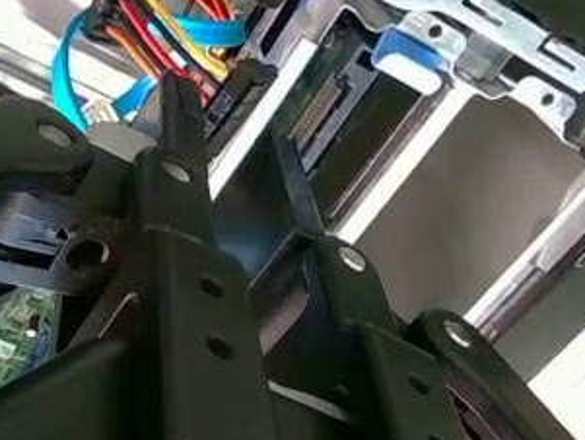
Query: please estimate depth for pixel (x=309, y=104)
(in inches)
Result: About 8.1 in
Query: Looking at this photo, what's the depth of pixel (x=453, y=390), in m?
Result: About 0.117 m
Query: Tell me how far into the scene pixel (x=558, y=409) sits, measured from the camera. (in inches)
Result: About 20.2 in
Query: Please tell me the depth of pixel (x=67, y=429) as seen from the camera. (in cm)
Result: About 7.1 cm
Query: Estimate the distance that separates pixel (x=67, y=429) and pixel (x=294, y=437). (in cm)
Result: About 2.8 cm
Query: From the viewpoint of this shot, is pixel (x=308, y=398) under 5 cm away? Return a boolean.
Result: False
